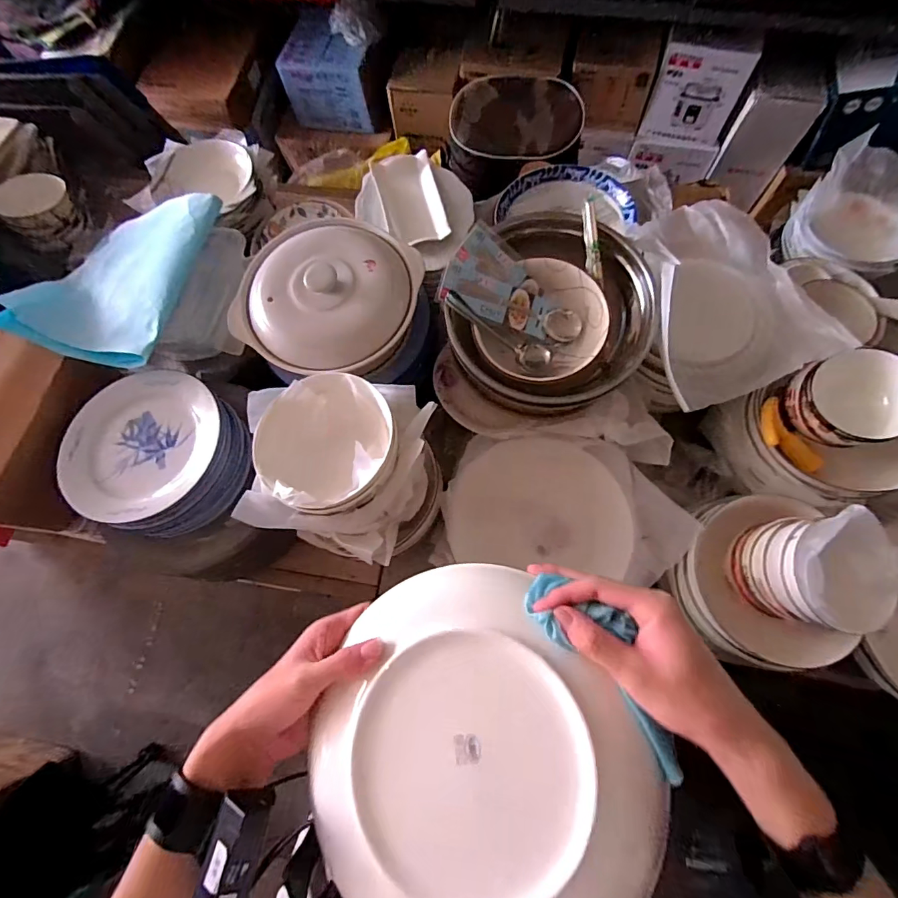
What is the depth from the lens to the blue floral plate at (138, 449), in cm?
53.8
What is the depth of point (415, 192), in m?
0.743
